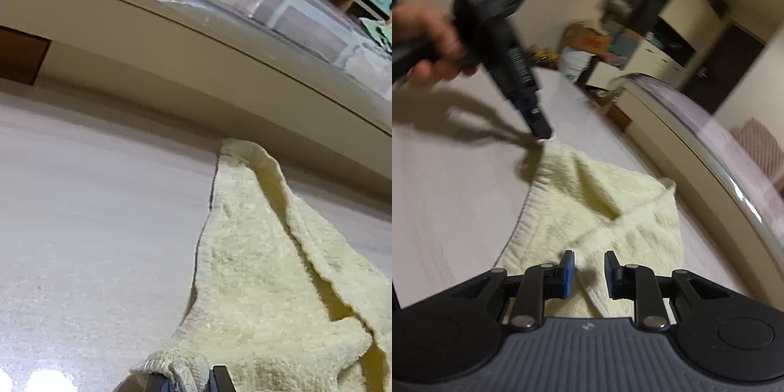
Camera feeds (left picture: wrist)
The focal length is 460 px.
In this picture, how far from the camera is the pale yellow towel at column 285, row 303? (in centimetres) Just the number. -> 22.6
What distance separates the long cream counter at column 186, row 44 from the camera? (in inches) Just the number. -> 11.7
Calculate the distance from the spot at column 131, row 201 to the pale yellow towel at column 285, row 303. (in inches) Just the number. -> 3.8
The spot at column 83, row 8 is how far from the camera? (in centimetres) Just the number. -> 26.1
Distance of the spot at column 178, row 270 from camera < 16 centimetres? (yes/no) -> no
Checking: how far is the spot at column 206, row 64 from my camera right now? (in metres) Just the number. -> 0.315
